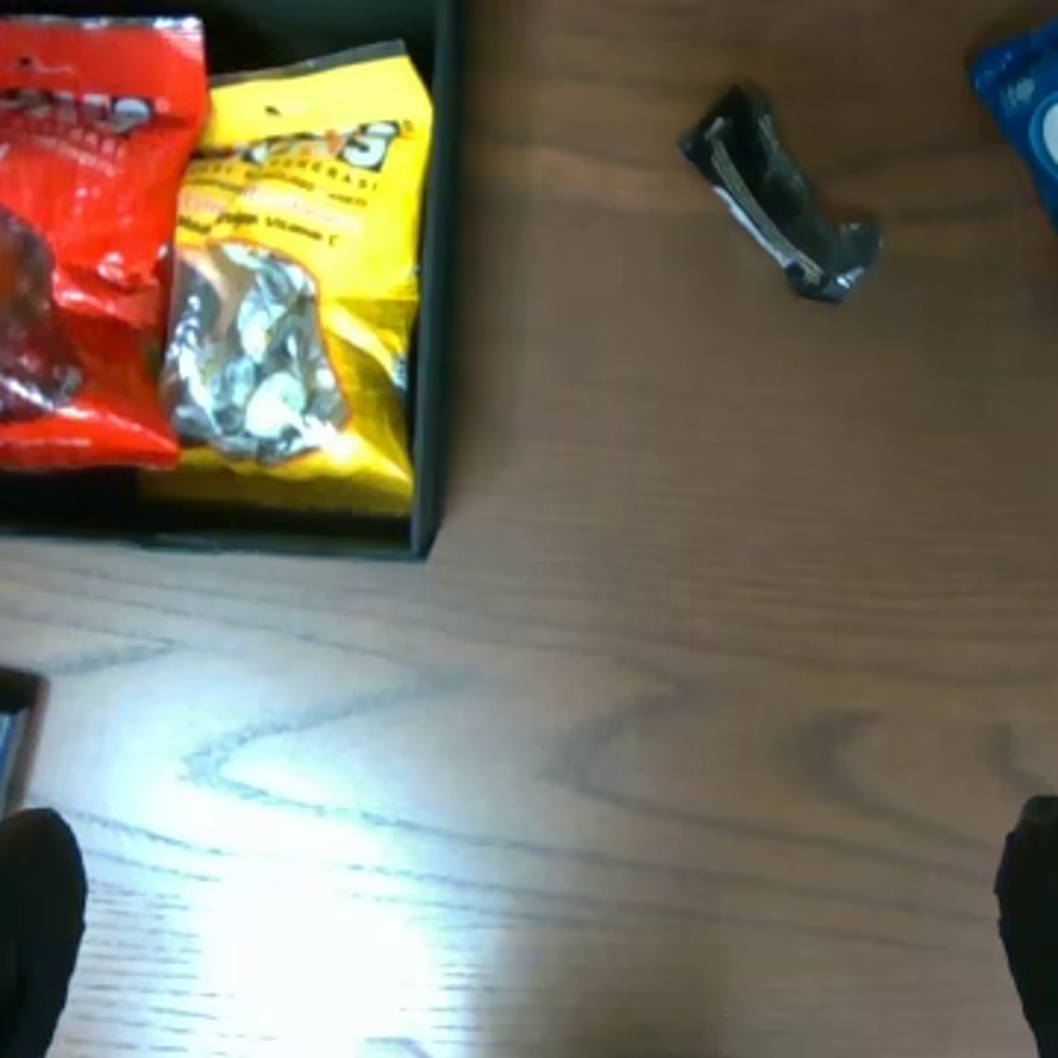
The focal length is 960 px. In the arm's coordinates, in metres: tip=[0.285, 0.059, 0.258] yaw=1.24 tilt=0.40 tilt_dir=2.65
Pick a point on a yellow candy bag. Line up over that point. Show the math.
Yellow candy bag: pixel (301, 186)
Where the gripper would land: (489, 589)
Gap right in the image ≈ -0.058 m
Gap up in the image ≈ 0.130 m
Image right, in the arm's axes = (cos(yaw), sin(yaw)) = (cos(1.24), sin(1.24)) = (0.325, 0.946)
Image up, in the arm's axes = (-sin(yaw), cos(yaw)) = (-0.946, 0.325)
Move = gap right × image right + gap up × image up = -0.058 × (0.325, 0.946) + 0.130 × (-0.946, 0.325) = (-0.142, -0.013) m
New position = tip + move = (0.285, 0.059) + (-0.142, -0.013) = (0.143, 0.046) m
Distance to move = √((-0.142)² + (-0.013)²) = 0.143 m
Lined up already (within 0.02 m)? 0.143 ≥ 0.02, so no
